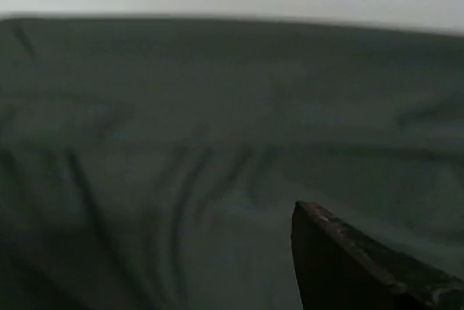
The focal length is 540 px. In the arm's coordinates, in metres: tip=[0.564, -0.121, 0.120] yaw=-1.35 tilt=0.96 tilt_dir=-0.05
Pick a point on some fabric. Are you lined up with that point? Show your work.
Fabric: at (143, 153)
Going straight down, the gripper lands at: (67, 193)
Error right in the picture ≈ 0.036 m
Error up in the picture ≈ 0.019 m
Picture right, in the arm's axes = (cos(yaw), sin(yaw)) = (cos(-1.35), sin(-1.35)) = (0.219, -0.976)
Picture up, in the arm's axes = (-sin(yaw), cos(yaw)) = (0.976, 0.219)
Move = error right × picture right + error up × picture up = 0.036 × (0.219, -0.976) + 0.019 × (0.976, 0.219) = (0.026, -0.031) m
Target = tip + move = (0.564, -0.121) + (0.026, -0.031) = (0.590, -0.152) m
Distance to move = √(0.026² + (-0.031)²) = 0.040 m
Lined up (within 0.02 m)? 0.040 ≥ 0.02, so no
